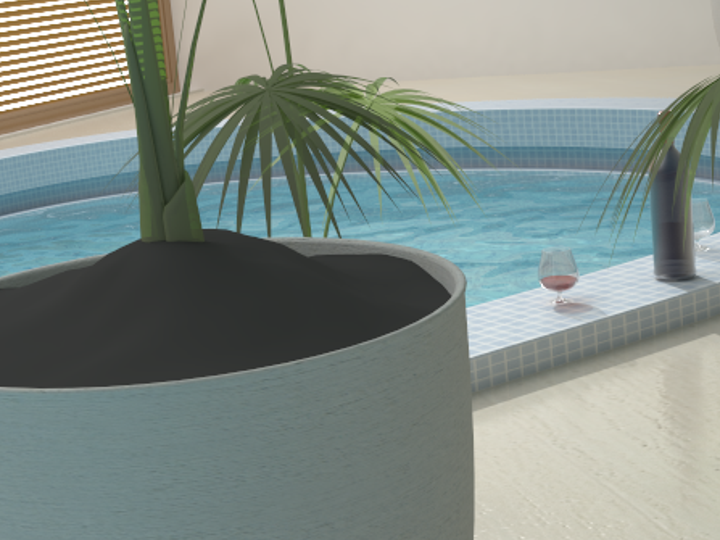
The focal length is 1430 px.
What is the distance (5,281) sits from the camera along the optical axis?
5.98ft

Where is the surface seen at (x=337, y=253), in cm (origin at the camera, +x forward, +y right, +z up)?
(187, -3, 2)

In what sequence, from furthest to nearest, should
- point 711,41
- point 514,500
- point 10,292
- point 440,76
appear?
point 440,76 → point 711,41 → point 514,500 → point 10,292

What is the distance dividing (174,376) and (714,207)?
209 inches

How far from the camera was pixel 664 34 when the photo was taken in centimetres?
969

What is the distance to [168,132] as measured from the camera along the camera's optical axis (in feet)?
5.18

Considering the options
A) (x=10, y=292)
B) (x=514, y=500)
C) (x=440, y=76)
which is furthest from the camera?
(x=440, y=76)

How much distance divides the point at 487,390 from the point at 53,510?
205 centimetres

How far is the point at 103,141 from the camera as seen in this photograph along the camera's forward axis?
8123mm

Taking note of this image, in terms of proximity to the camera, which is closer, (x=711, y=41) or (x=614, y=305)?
(x=614, y=305)

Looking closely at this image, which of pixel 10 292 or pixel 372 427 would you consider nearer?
pixel 372 427

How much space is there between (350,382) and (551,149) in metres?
6.51

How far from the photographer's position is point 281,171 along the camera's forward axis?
8381 millimetres

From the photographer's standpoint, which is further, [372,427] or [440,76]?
[440,76]

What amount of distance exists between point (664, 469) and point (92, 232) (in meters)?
4.80

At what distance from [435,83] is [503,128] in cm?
256

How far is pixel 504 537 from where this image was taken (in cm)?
251

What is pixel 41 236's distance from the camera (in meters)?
7.18

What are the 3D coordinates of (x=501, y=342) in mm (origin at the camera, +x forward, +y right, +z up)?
(3387, 323, -166)

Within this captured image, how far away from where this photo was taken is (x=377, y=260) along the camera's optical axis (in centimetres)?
180

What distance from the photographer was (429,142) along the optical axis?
110 inches

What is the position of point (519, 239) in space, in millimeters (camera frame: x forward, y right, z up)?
(6088, 657, 131)

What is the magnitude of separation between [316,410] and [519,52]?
9061 mm
